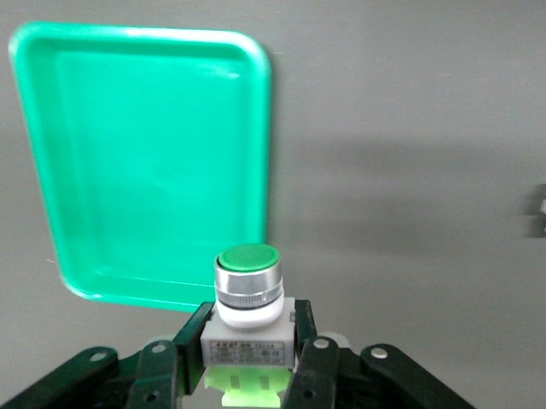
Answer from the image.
Q: How much is the width of the green tray? Reply in plain English.
A: The green tray: about 26.8 centimetres.
Q: The green tray — depth? Reply in plain English.
A: Approximately 37.4 centimetres.
